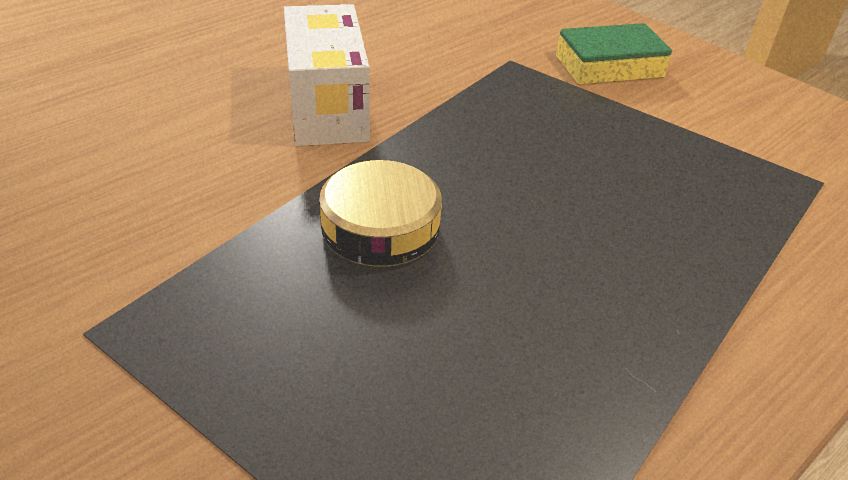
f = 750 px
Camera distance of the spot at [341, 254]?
20.2 inches
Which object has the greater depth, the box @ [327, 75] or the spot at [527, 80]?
the spot at [527, 80]
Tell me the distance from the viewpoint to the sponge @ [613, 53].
27.9 inches
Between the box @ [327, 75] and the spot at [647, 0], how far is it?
92.0 inches
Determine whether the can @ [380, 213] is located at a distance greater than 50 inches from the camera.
no
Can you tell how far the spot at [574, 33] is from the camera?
29.0 inches
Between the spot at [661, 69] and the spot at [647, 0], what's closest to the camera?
the spot at [661, 69]
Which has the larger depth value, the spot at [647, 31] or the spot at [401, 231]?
the spot at [647, 31]
